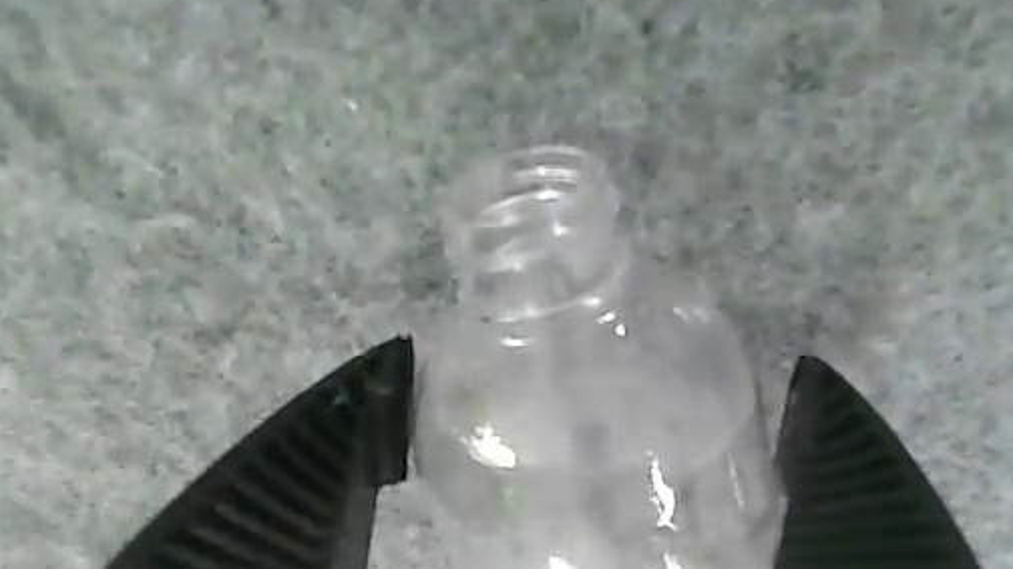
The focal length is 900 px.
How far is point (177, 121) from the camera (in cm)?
11.8
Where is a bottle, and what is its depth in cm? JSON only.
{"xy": [533, 352], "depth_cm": 12.2}
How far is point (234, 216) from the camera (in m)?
0.12
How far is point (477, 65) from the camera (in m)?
0.11
